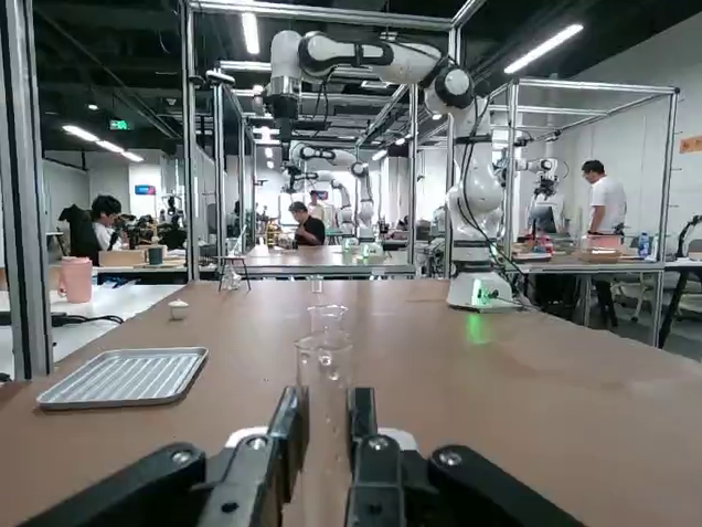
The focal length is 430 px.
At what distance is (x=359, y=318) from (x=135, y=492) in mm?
1069

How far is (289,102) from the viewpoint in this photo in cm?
116.3

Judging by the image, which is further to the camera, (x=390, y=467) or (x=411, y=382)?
(x=411, y=382)

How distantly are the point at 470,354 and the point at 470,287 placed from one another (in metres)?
0.471

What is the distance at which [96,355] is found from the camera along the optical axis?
0.817 metres

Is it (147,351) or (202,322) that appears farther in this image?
(202,322)

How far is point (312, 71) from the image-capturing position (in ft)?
3.698

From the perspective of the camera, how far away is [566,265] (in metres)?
2.865

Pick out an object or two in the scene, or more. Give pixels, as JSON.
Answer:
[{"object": "orange wall sign", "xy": [692, 144]}, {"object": "green lit sign", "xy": [117, 125]}, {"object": "blue screen", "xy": [145, 190]}]

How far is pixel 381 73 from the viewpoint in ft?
3.835

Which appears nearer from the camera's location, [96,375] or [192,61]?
[96,375]

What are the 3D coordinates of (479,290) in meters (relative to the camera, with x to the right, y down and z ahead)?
(0.387, 0.080, 1.288)

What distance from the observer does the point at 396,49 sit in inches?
44.57

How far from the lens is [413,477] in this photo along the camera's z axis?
0.326 ft

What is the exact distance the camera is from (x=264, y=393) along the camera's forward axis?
0.643 m

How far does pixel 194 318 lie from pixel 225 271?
561 millimetres

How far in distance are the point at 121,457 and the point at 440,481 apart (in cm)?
48.5

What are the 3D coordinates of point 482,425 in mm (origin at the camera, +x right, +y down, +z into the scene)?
(169, 208, 543)
